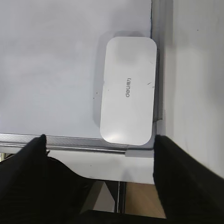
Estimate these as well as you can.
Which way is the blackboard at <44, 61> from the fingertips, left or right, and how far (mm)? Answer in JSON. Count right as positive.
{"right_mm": -71}

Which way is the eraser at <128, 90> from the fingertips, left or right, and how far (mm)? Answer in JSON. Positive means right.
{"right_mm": 38}

